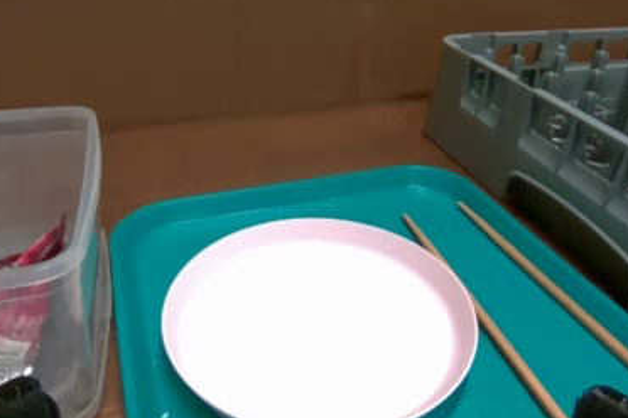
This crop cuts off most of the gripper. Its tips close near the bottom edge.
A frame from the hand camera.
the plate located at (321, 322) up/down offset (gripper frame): Down: 14 cm.
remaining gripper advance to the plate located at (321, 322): 21 cm.
